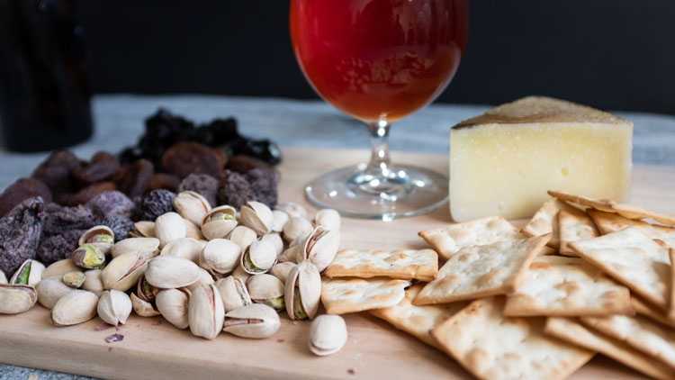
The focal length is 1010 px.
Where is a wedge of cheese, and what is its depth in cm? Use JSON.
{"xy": [536, 158], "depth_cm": 45.4}
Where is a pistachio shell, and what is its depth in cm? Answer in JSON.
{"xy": [252, 321], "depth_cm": 37.1}
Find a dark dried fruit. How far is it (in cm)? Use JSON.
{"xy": [193, 159], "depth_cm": 51.3}
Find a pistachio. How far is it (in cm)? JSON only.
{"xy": [302, 291], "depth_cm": 38.1}
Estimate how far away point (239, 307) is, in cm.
38.0
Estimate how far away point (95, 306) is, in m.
0.389
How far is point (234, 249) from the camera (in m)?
0.403
